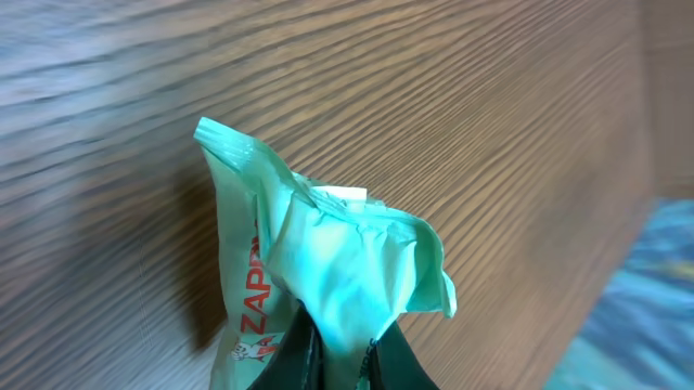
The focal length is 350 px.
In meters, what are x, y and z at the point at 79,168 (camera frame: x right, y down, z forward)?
(-0.101, -0.010, 0.134)

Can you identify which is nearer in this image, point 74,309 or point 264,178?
point 264,178

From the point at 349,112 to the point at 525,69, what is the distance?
0.187m

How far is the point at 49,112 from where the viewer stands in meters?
0.127

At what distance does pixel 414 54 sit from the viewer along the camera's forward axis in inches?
8.85

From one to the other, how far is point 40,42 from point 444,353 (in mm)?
291

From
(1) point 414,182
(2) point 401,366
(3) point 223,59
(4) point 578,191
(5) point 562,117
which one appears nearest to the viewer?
(2) point 401,366

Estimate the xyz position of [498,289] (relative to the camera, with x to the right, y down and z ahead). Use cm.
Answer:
(13.2, 8.3, 30.0)

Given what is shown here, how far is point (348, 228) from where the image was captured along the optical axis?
0.076 meters

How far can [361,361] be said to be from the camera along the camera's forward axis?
0.069m

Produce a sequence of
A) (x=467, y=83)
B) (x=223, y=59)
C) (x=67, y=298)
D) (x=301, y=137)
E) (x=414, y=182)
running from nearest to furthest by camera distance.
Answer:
(x=67, y=298), (x=223, y=59), (x=301, y=137), (x=414, y=182), (x=467, y=83)

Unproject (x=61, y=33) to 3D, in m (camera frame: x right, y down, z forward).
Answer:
(-0.104, -0.059, 0.128)

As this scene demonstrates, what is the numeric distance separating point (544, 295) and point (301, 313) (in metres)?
0.343

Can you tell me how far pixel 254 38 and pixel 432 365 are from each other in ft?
0.810

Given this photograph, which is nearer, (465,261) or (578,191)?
(465,261)

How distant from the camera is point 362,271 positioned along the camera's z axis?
0.236ft

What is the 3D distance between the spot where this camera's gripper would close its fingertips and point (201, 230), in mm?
94

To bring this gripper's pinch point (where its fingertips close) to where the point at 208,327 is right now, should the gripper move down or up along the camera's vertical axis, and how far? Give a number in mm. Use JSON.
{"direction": "down", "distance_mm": 29}

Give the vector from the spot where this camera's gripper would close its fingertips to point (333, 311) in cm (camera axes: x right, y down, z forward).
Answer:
(-0.2, -1.2, -2.5)

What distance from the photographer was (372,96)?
20.9 cm

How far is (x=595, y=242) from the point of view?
40.5 cm

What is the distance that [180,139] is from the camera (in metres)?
0.153

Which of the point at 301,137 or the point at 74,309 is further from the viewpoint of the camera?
the point at 301,137

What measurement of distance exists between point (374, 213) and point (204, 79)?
118mm

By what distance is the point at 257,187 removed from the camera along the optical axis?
88mm

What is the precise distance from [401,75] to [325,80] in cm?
5.6

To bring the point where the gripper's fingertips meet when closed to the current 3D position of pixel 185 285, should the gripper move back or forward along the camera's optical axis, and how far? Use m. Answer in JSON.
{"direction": "forward", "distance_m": 0.064}
